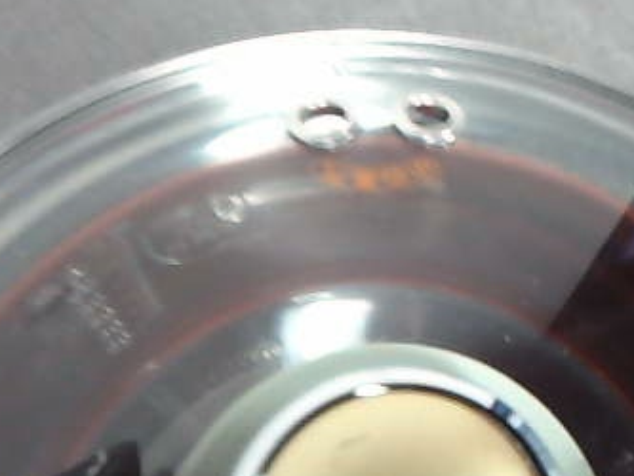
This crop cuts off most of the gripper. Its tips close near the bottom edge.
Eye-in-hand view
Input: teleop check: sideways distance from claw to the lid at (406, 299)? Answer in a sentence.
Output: The left/right gap between the gripper fingers and the lid at (406, 299) measures 0.1 cm to the left.
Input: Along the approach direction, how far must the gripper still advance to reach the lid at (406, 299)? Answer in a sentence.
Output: The lid at (406, 299) lies ahead of the gripper tips, along the gripper axis, by 8.9 cm.
